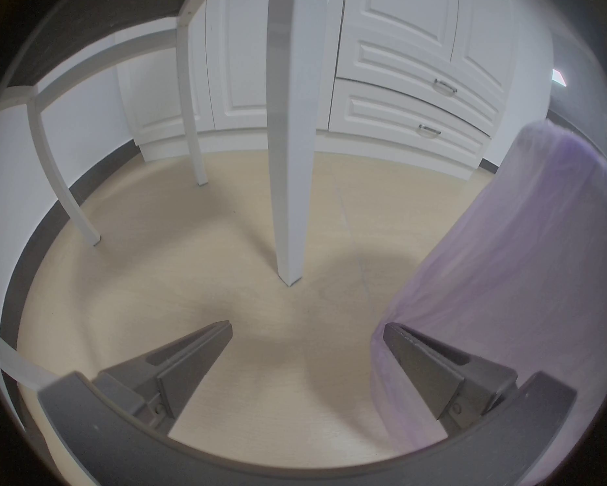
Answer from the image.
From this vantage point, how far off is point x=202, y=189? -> Depth: 388mm.
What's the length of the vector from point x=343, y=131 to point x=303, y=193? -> Straight line: 550mm.
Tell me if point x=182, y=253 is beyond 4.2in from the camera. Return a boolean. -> True
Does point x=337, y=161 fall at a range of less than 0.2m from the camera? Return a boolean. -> False
